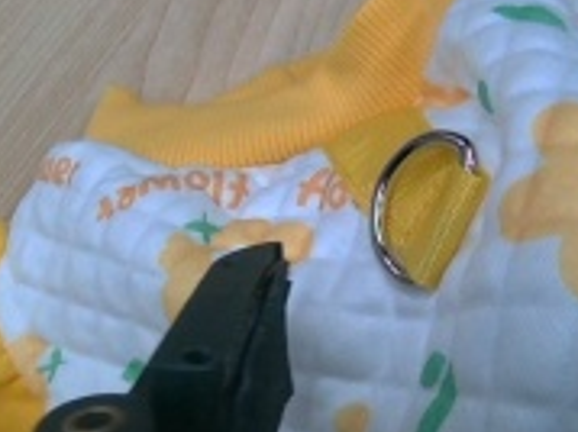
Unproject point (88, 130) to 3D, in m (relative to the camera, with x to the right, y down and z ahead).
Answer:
(-0.051, -0.022, 0.190)

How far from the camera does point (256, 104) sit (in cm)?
17.2

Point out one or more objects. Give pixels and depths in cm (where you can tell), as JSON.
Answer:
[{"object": "ribbed yellow collar", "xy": [311, 98], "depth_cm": 16.6}, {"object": "metal D-ring", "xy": [421, 211]}, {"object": "small quilted yellow-and-white pet vest", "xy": [395, 356], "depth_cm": 9.2}]

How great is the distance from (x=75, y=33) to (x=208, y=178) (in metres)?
0.086

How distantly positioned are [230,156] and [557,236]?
94 mm

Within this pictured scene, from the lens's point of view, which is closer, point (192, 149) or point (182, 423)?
point (182, 423)

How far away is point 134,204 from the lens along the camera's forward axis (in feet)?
0.453

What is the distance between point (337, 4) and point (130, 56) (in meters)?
0.060

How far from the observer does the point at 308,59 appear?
18.5 centimetres

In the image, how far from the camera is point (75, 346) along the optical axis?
0.482ft

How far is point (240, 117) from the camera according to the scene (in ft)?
0.556

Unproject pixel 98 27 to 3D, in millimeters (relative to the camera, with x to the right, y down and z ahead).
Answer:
(-53, -53, 208)

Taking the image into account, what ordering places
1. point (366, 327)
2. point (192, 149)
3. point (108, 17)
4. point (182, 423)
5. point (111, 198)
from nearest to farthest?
point (182, 423), point (366, 327), point (111, 198), point (192, 149), point (108, 17)

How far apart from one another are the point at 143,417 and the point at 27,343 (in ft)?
0.325

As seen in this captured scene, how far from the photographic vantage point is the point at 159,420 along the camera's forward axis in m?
0.073

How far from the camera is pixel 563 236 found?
80 millimetres

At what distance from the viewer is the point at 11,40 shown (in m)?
0.209
